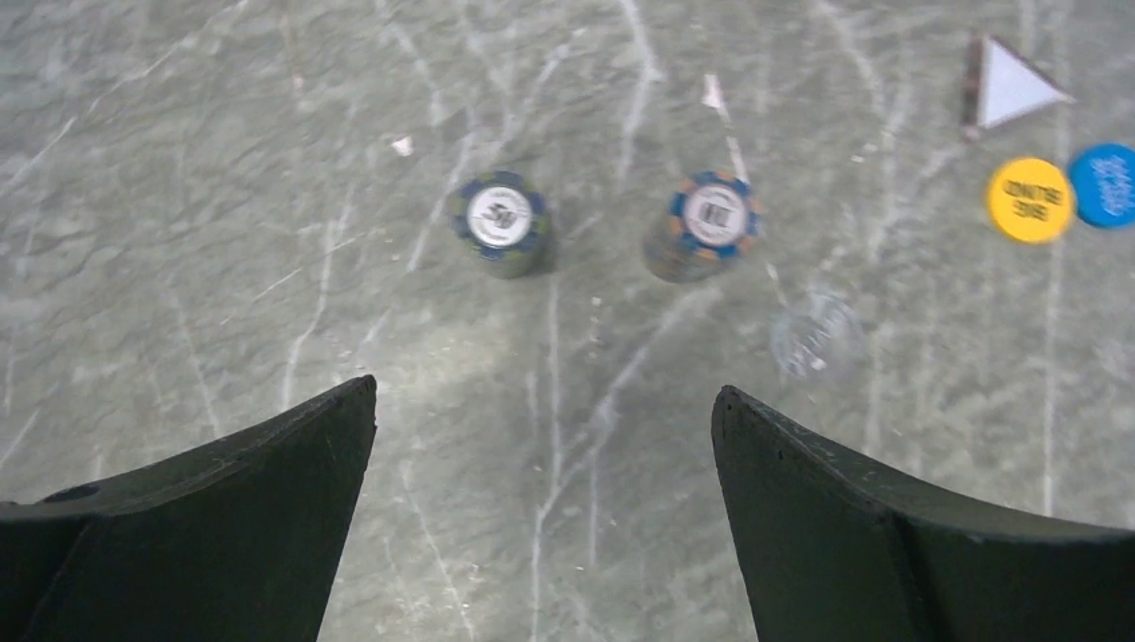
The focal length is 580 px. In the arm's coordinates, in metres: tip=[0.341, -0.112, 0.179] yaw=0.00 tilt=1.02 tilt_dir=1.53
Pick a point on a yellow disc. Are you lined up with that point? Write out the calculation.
Yellow disc: at (1029, 197)
Going straight down, the gripper lands at: (534, 397)
Gap right in the image ≈ 0.284 m
Gap up in the image ≈ 0.119 m
Image right, in the arm's axes = (cos(yaw), sin(yaw)) = (cos(0.00), sin(0.00)) = (1.000, 0.000)
Image up, in the arm's axes = (-sin(yaw), cos(yaw)) = (0.000, 1.000)
Move = gap right * image right + gap up * image up = 0.284 * (1.000, 0.000) + 0.119 * (0.000, 1.000) = (0.284, 0.119) m
Target = tip + move = (0.341, -0.112) + (0.284, 0.119) = (0.625, 0.007) m
Length of the move = sqrt(0.284^2 + 0.119^2) = 0.308 m
Lined up (within 0.02 m)? 0.308 >= 0.02, so no
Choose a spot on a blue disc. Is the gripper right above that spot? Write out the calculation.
Blue disc: at (1100, 170)
Going straight down, the gripper lands at: (534, 397)
Gap right in the image ≈ 0.329 m
Gap up in the image ≈ 0.136 m
Image right, in the arm's axes = (cos(yaw), sin(yaw)) = (cos(0.00), sin(0.00)) = (1.000, 0.000)
Image up, in the arm's axes = (-sin(yaw), cos(yaw)) = (0.000, 1.000)
Move = gap right * image right + gap up * image up = 0.329 * (1.000, 0.000) + 0.136 * (0.000, 1.000) = (0.329, 0.136) m
Target = tip + move = (0.341, -0.112) + (0.329, 0.136) = (0.670, 0.024) m
Length of the move = sqrt(0.329^2 + 0.136^2) = 0.356 m
Lined up (within 0.02 m)? 0.356 >= 0.02, so no
